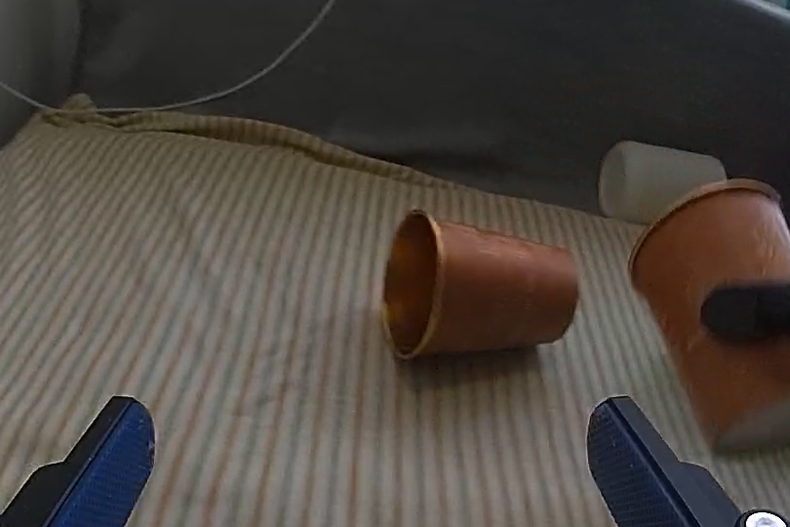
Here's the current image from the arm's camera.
If the gripper picked up the copper-orange paper cup near (459, 287), would it bring it closer to the camera or farther from the camera to place it at the white cylinder near (644, 182)?
farther
With the white cylinder near (644, 182) as the goal, is the required motion of the copper-orange paper cup near (459, 287) to the left or to the right in the image?
right
So the gripper opens to 30mm. Is the copper-orange paper cup near (459, 287) too wide for it? Write 1 for yes and 0 for no.
1
For the white cylinder near (644, 182) to reach the copper-orange paper cup near (459, 287), which vertical direction in the image does it need to move?
down
